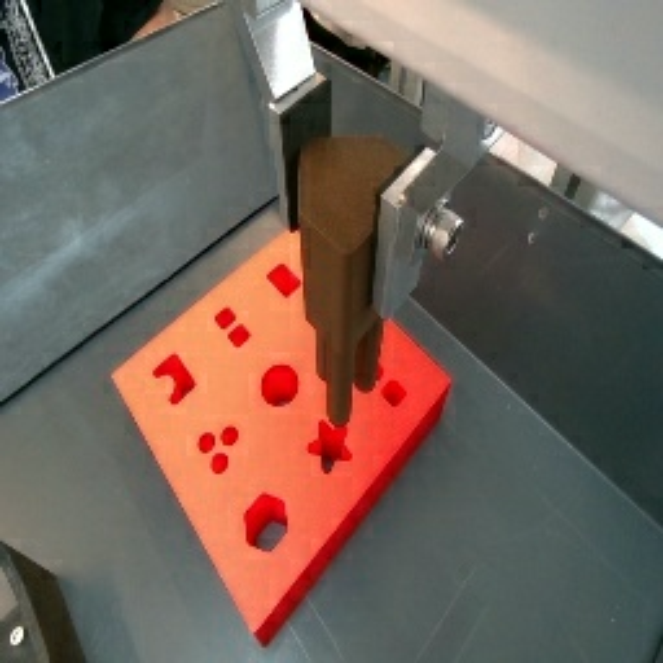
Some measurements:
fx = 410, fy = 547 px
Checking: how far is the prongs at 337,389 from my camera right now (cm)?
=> around 16.6 centimeters
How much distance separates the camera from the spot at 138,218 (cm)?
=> around 49.1 centimeters
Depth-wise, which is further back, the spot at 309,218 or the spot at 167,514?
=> the spot at 167,514
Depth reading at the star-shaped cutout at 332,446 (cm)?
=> around 36.2 centimeters
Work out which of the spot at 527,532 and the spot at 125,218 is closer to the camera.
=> the spot at 527,532
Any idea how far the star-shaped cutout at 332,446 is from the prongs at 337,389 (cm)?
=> around 20.5 centimeters
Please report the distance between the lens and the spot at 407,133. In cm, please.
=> around 39.9 centimeters
